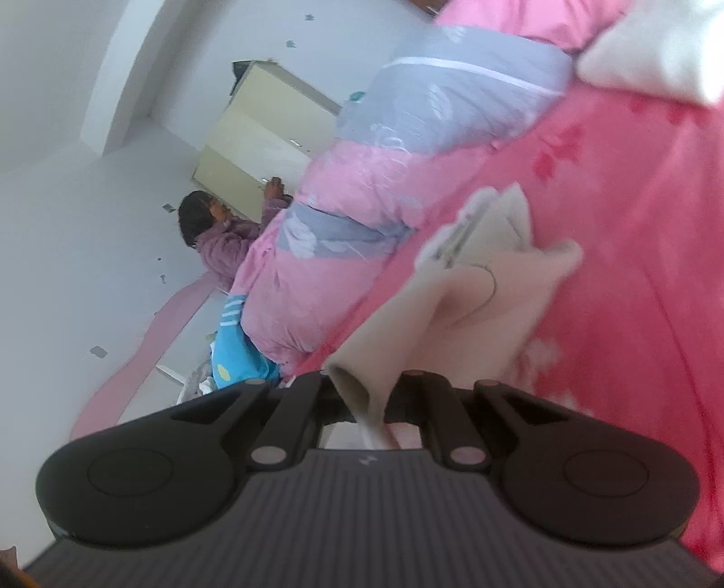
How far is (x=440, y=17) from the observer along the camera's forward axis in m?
0.451

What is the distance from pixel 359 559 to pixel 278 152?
2.495 metres

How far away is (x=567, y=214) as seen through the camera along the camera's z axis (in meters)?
0.315

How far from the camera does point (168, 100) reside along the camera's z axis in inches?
96.02

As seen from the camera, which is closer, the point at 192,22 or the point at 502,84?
the point at 502,84

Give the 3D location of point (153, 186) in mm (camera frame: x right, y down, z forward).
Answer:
(-1624, -711, 2118)

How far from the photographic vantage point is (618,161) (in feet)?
0.900

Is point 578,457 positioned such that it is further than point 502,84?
No

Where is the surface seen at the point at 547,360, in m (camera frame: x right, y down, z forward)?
(0.132, 0.059, 0.221)

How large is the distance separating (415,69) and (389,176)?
0.195 m

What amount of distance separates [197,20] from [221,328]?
9.222 ft

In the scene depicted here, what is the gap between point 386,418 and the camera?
0.094 m

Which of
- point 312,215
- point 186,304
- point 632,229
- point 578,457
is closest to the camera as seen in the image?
point 578,457

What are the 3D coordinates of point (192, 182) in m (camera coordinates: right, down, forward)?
(-1.443, -0.808, 2.429)

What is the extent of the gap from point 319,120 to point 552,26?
6.499 ft

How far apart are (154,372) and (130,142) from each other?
7.101 ft

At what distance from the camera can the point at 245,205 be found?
2.483 meters

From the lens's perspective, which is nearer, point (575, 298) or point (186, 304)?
point (575, 298)

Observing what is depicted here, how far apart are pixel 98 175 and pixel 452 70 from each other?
2.558 metres

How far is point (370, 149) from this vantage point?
577 mm

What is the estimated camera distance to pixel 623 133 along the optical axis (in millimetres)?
285

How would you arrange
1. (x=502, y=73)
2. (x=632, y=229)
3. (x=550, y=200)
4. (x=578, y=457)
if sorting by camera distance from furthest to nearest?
(x=502, y=73) → (x=550, y=200) → (x=632, y=229) → (x=578, y=457)

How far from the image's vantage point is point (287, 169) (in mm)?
2307
